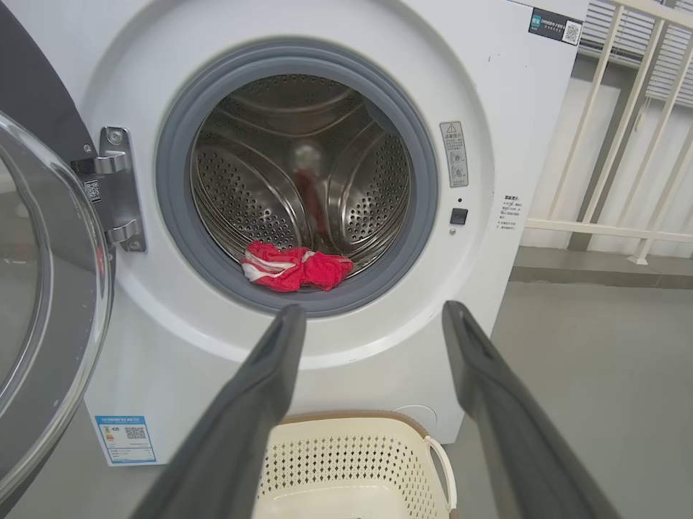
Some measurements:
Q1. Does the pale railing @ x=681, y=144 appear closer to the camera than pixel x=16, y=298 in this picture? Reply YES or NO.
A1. NO

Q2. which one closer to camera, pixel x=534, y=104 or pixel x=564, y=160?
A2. Should be pixel x=534, y=104.

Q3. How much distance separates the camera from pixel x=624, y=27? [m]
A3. The camera is 1.192 m from pixel x=624, y=27.

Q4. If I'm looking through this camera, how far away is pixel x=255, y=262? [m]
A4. 0.531 m, roughly.

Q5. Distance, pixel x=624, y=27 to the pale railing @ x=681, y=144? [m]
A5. Somewhere around 0.617 m.

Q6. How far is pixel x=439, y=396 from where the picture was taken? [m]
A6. The camera is 0.568 m from pixel x=439, y=396.

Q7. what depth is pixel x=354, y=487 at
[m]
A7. Depth: 0.563 m.

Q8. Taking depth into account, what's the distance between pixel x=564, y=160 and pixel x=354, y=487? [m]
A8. I get 1.476 m.

